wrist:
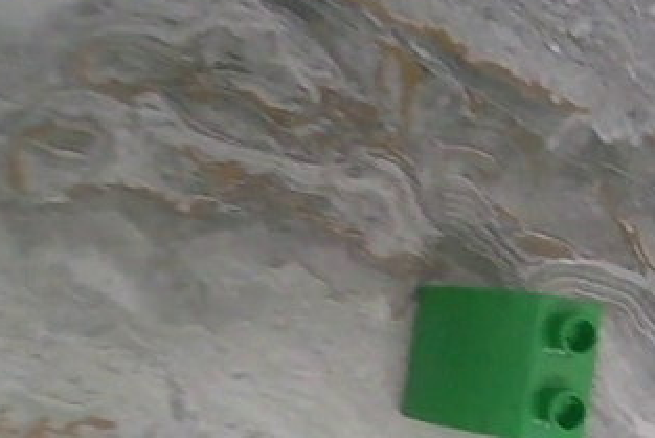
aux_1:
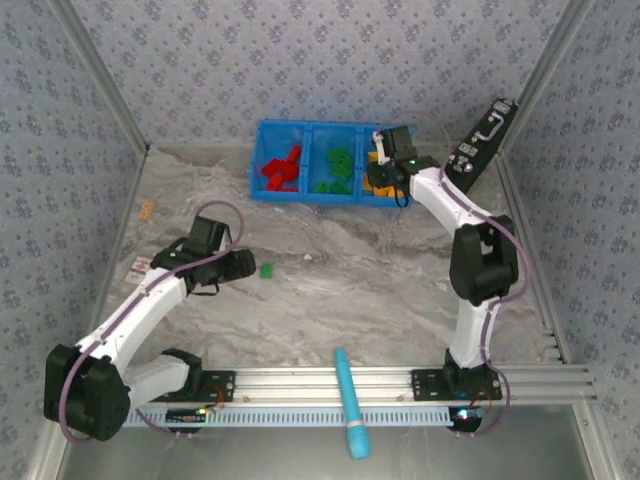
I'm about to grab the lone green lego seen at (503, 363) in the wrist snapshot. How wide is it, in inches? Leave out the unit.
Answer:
1.6
